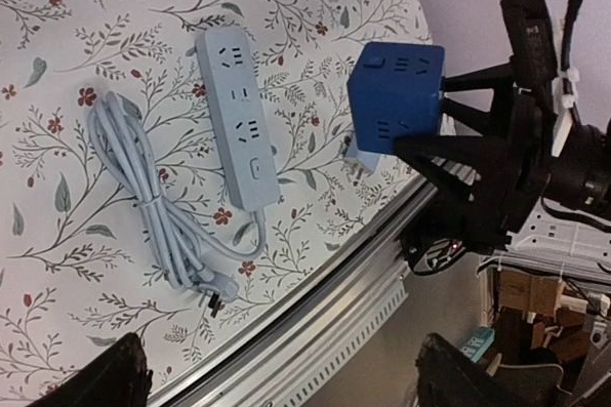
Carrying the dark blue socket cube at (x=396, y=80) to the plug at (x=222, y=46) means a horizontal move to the left in the frame.
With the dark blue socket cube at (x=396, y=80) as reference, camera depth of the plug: farther.
